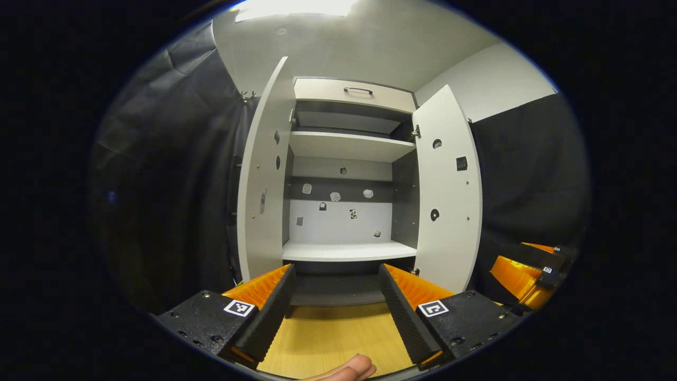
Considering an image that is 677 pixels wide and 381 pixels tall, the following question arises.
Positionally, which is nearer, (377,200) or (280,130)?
(280,130)

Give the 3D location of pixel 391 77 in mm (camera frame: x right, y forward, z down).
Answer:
(642, 1511, -1580)

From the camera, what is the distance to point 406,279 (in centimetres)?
11.0

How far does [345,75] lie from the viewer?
1.553 metres

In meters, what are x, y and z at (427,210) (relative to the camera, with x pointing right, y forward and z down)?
(0.283, 0.486, 0.064)

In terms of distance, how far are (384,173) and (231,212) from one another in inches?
33.78

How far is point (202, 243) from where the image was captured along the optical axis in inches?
22.08

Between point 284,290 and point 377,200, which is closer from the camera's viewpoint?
point 284,290

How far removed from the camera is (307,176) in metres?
0.768

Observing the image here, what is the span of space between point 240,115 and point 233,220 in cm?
74.4

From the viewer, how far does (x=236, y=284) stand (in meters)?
0.762

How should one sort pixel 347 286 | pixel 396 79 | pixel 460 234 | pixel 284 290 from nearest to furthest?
pixel 284 290, pixel 460 234, pixel 347 286, pixel 396 79

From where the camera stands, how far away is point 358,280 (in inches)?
26.91

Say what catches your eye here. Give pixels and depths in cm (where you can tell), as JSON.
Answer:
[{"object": "shoe cabinet", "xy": [346, 159], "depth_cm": 78.9}, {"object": "wood-grain floor", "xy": [327, 333]}, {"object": "drawer", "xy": [354, 92], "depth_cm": 53.0}]

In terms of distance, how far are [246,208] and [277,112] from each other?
0.856 ft

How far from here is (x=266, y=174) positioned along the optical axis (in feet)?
1.066

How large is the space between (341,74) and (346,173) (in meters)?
1.650

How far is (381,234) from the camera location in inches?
31.55
